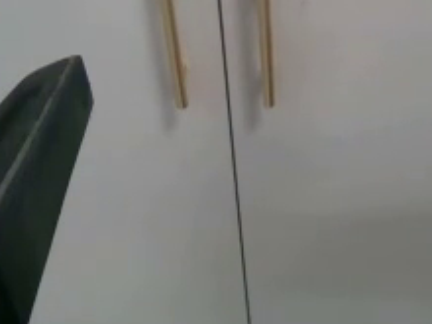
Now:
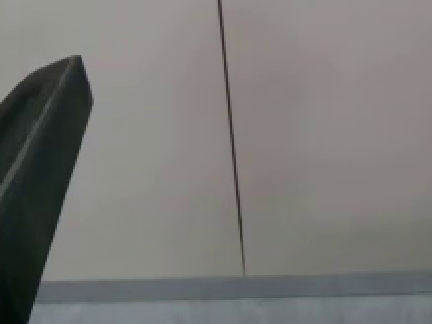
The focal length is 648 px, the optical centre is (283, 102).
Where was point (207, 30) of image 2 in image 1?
[222, 174]
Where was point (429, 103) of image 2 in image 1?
[413, 225]
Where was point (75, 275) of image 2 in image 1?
out of view
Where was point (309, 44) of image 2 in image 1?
[309, 183]
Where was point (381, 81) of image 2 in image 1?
[372, 210]
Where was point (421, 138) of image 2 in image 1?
[406, 251]
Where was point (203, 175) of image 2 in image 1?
[216, 280]
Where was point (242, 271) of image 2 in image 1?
out of view
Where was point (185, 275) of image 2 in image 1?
out of view
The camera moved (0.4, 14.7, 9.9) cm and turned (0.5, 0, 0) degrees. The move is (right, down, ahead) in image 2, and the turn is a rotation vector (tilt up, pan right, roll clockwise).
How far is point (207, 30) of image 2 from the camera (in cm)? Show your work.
Match in image 1: (222, 174)
Lens distortion: small
Corrected for the turn = (222, 174) rotated by (-0.5, 0, 0) degrees = (222, 180)
Parallax in y = 180 - 30 = 150 px
Pixels from centre = 180 - 102 = 78 px
Depth = (focal length × move down - pixels from centre × move ahead) / parallax = (648 × 14.7 - 78 × 9.9) / 150 = (9525.6 - 772.2) / 150 = 8753.4 / 150 = 58.4 cm
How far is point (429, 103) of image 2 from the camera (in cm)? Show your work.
Match in image 1: (413, 225)
Lens distortion: small
Corrected for the turn = (413, 225) rotated by (-0.5, 0, 0) degrees = (413, 231)
Parallax in y = 231 - 103 = 128 px
Pixels from centre = 231 - 102 = 129 px
Depth = (focal length × move down - pixels from centre × move ahead) / parallax = (648 × 14.7 - 129 × 9.9) / 128 = (9525.6 - 1277.1) / 128 = 8248.5 / 128 = 64.4 cm
